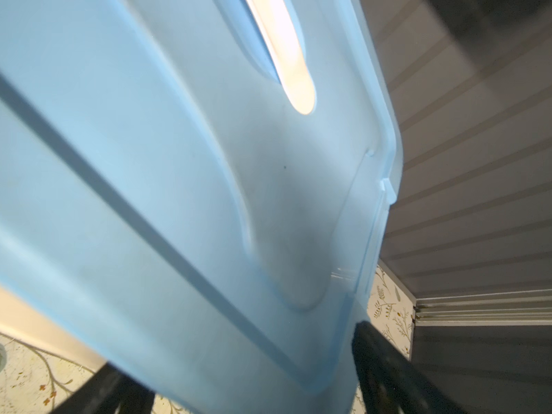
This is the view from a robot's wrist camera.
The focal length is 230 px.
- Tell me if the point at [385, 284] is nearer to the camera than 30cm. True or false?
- False.
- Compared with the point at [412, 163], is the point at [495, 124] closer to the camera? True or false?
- True.
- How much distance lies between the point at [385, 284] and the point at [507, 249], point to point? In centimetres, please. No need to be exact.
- 19cm.
